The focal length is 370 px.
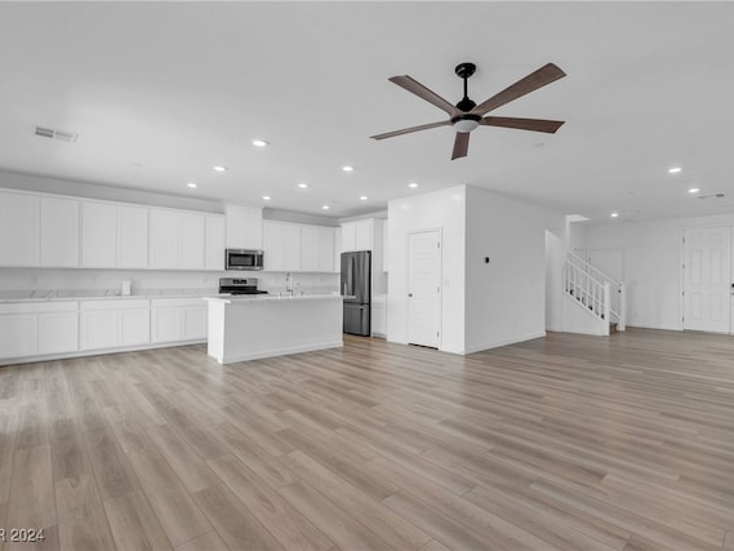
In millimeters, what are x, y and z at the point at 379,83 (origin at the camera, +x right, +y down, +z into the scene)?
(107, -1491, 2871)

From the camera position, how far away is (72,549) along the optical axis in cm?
176

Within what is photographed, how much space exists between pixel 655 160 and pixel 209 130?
534cm

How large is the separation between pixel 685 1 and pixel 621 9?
0.31 m

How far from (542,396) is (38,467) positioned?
13.8ft

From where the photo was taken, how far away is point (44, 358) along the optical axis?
18.6 ft

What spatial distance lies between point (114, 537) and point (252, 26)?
2.84 meters

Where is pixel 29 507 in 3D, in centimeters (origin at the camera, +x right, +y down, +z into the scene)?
(-181, 125, 209)

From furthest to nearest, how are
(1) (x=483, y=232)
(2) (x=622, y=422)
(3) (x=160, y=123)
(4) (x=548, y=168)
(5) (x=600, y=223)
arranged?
(5) (x=600, y=223) → (1) (x=483, y=232) → (4) (x=548, y=168) → (3) (x=160, y=123) → (2) (x=622, y=422)

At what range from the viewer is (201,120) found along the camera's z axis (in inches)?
144

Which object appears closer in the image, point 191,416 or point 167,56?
point 167,56

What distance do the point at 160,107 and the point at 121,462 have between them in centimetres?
288

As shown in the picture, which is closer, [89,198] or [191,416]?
[191,416]

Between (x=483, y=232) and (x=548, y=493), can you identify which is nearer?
(x=548, y=493)

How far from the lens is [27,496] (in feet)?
7.19

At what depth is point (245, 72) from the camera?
2794 millimetres

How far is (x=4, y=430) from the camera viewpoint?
313 cm

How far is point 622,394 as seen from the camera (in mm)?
3898

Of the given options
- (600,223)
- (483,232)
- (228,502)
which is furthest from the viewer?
(600,223)

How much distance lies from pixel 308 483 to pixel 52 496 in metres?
1.43

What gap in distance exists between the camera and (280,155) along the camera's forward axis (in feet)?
15.4

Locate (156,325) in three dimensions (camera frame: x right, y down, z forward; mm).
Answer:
(-3587, 864, 6537)

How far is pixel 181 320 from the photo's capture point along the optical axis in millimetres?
6801
